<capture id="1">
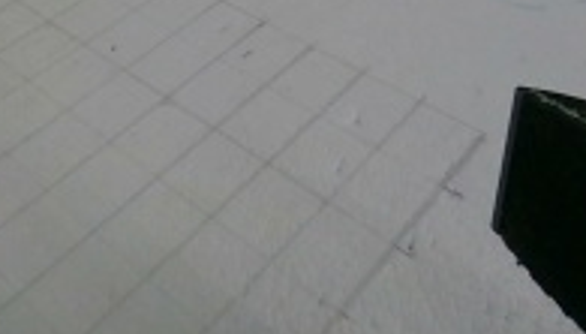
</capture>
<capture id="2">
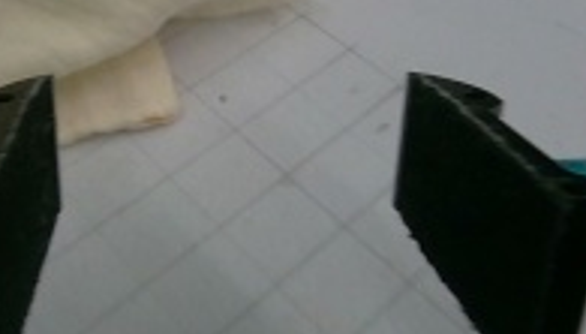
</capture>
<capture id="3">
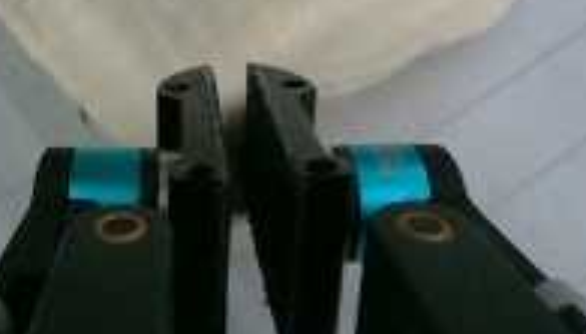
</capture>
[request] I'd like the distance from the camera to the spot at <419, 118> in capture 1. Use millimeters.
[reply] Its depth is about 200 mm.
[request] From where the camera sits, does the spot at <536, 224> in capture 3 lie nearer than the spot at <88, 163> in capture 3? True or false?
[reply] False.
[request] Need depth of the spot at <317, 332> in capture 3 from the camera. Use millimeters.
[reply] About 83 mm from the camera.
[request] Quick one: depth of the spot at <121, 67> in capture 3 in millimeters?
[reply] Roughly 129 mm.
